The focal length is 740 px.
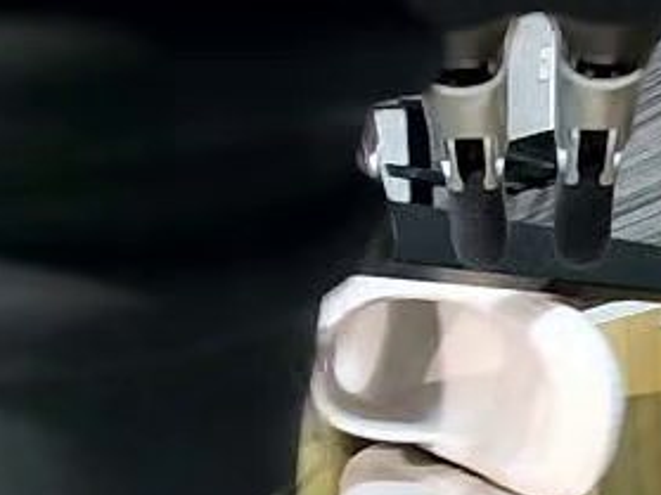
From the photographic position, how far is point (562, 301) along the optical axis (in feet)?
1.05

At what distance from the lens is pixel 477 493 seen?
341 millimetres

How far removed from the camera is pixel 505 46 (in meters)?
0.13

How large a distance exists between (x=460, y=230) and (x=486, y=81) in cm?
4.6

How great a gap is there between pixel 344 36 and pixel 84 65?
1.7 centimetres

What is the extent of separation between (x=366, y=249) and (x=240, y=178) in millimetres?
16

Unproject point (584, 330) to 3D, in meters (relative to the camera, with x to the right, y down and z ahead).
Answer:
(0.106, 0.033, 0.302)

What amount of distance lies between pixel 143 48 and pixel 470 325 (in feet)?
1.06

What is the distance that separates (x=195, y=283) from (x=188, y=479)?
0.048 feet

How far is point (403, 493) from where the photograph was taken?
1.200 ft

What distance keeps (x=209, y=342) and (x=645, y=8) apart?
5.1 cm

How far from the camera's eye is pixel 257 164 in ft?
0.17

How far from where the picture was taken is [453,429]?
36.3 centimetres

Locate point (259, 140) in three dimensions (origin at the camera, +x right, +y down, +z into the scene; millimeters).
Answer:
(-4, -7, 52)

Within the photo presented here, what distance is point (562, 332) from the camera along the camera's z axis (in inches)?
11.96

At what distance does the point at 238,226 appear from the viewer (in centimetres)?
5.2

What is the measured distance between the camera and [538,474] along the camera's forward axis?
0.30 metres

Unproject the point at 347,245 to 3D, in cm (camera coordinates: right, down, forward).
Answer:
(0.1, 0.0, 5.9)
